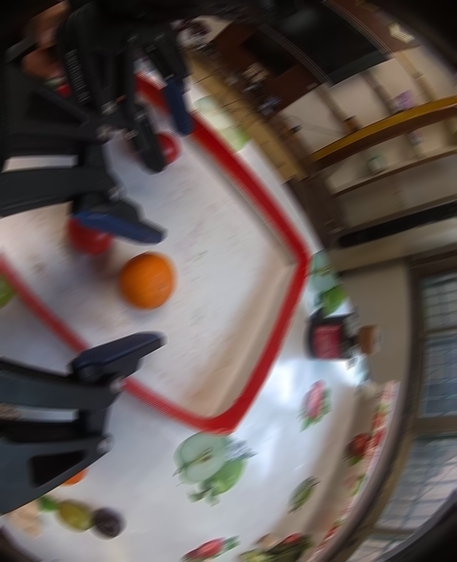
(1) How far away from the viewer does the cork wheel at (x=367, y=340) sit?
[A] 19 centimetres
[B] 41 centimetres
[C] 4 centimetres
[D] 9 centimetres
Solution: [A] 19 centimetres
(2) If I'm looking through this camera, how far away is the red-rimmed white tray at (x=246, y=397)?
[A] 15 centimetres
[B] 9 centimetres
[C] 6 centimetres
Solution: [A] 15 centimetres
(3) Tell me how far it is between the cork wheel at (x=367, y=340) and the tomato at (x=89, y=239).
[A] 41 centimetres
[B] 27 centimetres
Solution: [B] 27 centimetres
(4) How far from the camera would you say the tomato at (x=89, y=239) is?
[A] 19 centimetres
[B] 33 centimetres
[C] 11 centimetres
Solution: [C] 11 centimetres
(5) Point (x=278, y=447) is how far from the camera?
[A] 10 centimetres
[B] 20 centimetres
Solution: [B] 20 centimetres
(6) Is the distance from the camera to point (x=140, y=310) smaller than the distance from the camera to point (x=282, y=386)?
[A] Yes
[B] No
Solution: [A] Yes
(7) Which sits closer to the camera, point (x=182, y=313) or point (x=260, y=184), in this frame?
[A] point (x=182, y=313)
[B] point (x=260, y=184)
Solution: [A] point (x=182, y=313)
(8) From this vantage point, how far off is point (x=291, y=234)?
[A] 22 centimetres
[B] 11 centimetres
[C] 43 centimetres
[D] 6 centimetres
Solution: [A] 22 centimetres
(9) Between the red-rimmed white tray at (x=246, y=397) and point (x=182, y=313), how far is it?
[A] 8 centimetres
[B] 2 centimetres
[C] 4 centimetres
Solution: [A] 8 centimetres
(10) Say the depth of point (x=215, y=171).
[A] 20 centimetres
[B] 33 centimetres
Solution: [A] 20 centimetres
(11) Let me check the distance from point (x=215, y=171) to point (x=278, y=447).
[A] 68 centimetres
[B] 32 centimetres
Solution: [B] 32 centimetres
